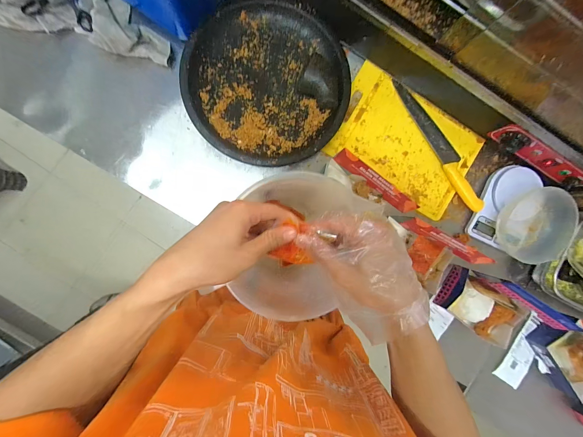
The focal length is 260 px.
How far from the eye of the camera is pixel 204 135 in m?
0.54

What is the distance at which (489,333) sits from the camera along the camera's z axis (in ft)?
2.06

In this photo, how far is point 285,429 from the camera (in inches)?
7.92

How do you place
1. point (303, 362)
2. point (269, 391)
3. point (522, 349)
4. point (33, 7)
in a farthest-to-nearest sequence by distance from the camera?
point (522, 349), point (33, 7), point (303, 362), point (269, 391)

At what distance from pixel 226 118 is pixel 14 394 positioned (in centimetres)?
50.9

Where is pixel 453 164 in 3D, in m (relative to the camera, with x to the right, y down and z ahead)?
(0.377, -0.126, 0.610)

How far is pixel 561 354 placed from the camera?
62.6 cm

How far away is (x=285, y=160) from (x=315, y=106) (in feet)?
0.47

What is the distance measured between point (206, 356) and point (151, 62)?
0.62m

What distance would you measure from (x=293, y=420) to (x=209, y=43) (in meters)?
0.65

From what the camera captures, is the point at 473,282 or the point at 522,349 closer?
the point at 473,282

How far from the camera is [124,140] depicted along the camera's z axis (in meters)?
0.57

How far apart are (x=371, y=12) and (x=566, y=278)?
0.78 meters

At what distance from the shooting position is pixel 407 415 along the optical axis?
0.28 m

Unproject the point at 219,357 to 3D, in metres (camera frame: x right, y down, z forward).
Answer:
(-0.071, 0.138, 0.258)

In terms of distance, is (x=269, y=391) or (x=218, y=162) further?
(x=218, y=162)

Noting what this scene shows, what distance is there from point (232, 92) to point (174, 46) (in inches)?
6.15

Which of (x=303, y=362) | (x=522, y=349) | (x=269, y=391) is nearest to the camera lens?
(x=269, y=391)

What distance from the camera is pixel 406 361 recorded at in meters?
0.27

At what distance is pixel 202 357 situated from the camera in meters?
0.25

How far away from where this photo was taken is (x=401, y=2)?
1.600 feet

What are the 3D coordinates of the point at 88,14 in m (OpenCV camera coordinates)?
(-0.408, -0.410, 0.524)

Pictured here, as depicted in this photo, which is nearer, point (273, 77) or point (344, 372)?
point (344, 372)
